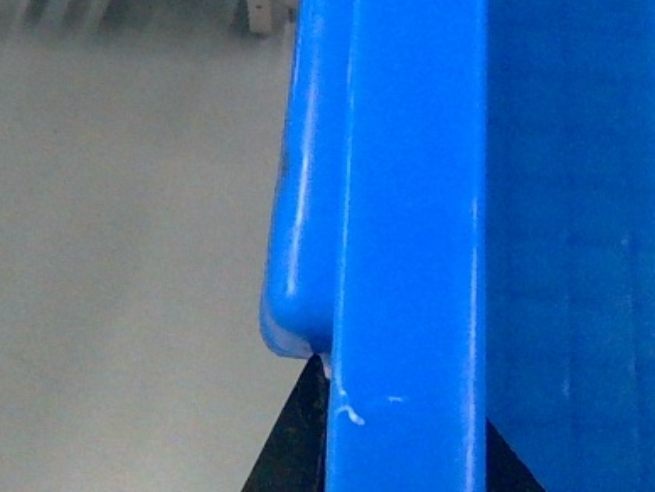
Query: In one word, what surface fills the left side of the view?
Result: Floor
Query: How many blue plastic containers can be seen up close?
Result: There is one blue plastic container.
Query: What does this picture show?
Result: It shows a close-up of the rim of a blue plastic container, with dark gripper parts at the bottom edge and a plain grey area to the left.
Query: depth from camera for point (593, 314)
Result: 230 mm
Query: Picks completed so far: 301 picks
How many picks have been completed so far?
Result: So far, 301 picks have been completed.
